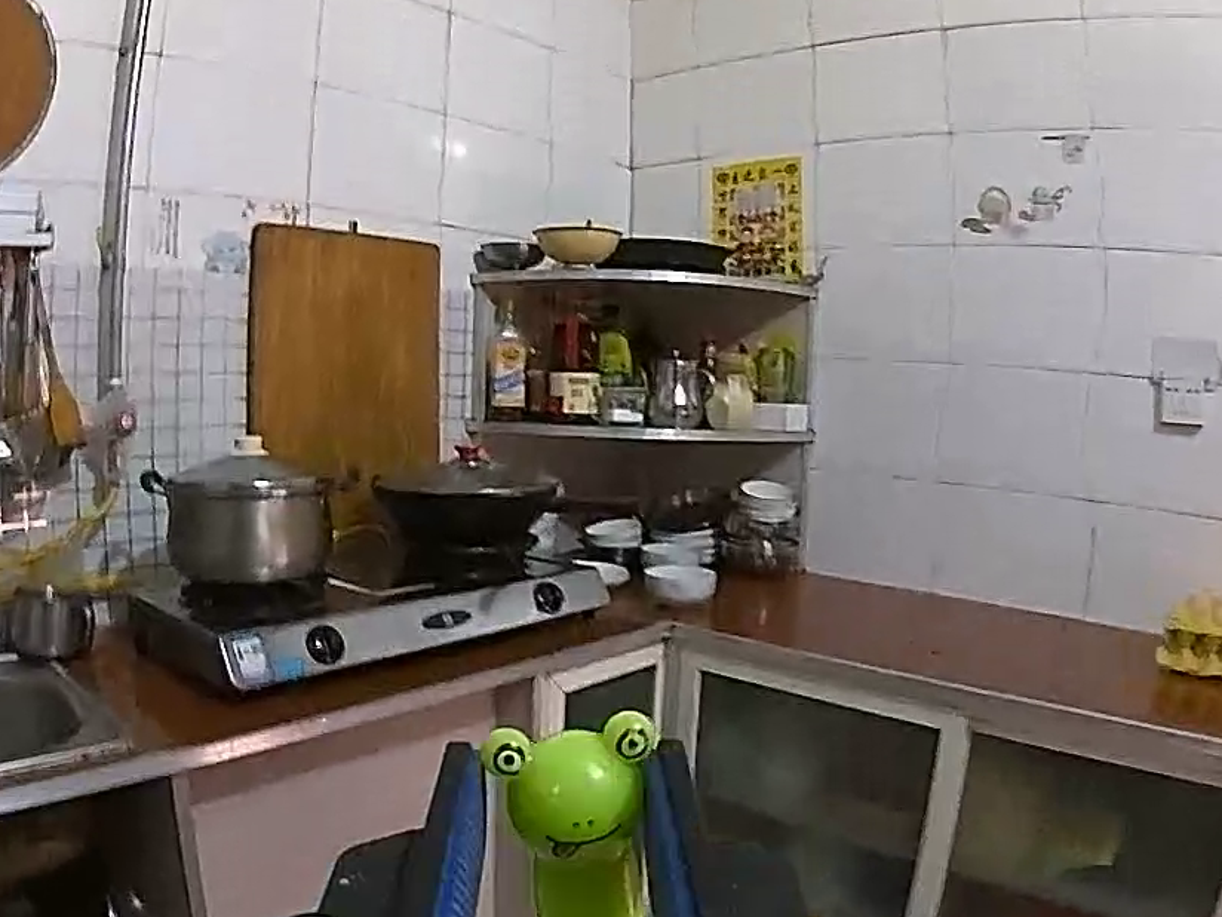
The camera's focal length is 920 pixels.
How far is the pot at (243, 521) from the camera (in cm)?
128.7
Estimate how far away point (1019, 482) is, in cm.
168.3
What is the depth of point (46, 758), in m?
0.86
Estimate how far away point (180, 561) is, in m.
1.21
